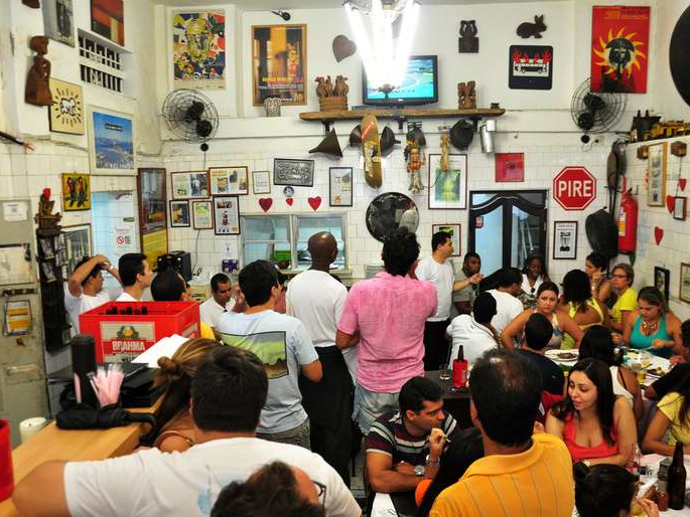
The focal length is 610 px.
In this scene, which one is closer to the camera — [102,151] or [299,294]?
[299,294]

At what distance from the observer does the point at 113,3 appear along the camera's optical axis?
6.68 meters

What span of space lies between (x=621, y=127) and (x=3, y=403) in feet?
24.8

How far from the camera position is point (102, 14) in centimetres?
638

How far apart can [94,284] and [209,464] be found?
375 centimetres

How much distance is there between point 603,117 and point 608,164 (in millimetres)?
619

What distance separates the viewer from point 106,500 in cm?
157

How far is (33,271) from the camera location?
4.91 meters

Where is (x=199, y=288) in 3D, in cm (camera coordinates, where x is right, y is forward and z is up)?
(-186, 785, -38)

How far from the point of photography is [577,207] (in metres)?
8.11

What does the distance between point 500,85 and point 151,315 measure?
21.7 ft

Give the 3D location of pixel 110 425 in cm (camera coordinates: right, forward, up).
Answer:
(-74, 192, -53)

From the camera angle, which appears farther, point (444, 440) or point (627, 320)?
point (627, 320)

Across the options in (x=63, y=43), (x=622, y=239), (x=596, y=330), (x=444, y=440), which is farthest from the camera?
(x=622, y=239)

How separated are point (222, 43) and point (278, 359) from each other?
5863mm

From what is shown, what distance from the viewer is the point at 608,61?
790 cm

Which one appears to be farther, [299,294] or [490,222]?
[490,222]

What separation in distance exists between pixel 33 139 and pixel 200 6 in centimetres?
374

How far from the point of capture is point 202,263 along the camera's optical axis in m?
8.39

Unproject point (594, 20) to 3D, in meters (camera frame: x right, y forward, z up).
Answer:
(3.21, 7.85, 3.06)

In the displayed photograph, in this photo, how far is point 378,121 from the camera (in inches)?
320

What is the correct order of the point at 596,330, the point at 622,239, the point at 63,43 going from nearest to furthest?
1. the point at 596,330
2. the point at 63,43
3. the point at 622,239

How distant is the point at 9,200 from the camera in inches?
188
